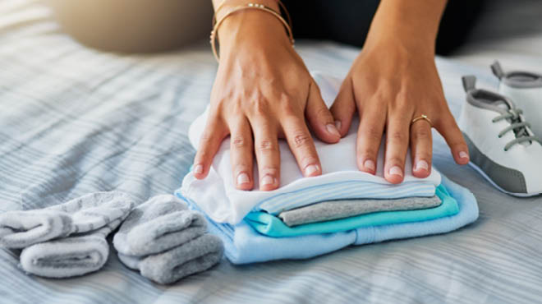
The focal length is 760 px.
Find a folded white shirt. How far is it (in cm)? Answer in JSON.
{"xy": [294, 179], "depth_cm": 65.9}
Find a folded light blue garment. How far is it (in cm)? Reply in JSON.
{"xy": [329, 242], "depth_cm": 63.5}
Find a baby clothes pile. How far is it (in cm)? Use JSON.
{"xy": [322, 202], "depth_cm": 64.2}
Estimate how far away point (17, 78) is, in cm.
94.3
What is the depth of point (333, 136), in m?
0.700
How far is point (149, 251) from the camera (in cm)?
59.5
